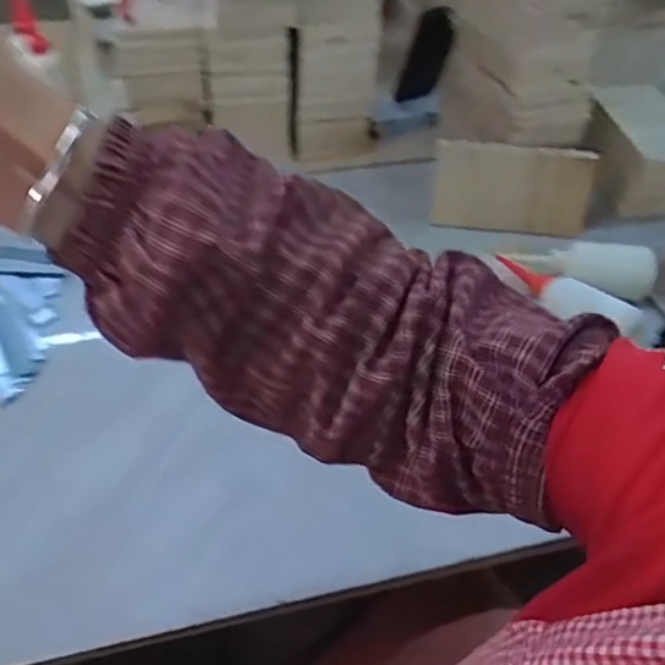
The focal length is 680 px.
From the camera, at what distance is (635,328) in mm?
735

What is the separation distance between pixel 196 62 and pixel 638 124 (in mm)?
683

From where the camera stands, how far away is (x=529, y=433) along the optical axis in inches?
10.25

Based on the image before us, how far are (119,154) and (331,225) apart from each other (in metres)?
0.09

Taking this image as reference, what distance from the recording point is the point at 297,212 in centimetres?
29.2

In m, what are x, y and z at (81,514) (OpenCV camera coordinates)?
(-0.217, 0.157, 0.590)

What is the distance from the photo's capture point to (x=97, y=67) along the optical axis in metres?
1.06

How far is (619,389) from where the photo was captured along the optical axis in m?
0.25

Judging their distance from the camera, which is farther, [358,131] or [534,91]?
[358,131]

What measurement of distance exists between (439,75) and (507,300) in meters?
0.81

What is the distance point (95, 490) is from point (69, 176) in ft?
1.33

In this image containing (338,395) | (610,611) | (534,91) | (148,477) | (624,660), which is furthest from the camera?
(534,91)

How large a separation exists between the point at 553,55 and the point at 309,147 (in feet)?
1.13

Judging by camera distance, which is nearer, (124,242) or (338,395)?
(124,242)

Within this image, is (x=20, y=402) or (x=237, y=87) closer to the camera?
(x=20, y=402)

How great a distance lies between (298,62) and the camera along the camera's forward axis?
2.978 feet

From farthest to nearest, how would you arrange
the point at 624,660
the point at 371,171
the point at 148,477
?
the point at 371,171, the point at 148,477, the point at 624,660

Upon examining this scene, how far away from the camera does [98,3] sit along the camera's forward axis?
1058 mm

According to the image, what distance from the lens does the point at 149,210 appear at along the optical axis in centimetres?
25.5

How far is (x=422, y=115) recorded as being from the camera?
105.2cm

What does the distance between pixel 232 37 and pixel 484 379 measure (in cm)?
72.0

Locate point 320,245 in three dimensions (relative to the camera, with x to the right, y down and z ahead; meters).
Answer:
(-0.005, -0.037, 0.292)

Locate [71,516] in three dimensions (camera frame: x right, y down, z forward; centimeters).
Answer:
(-22.5, 15.8, 58.8)
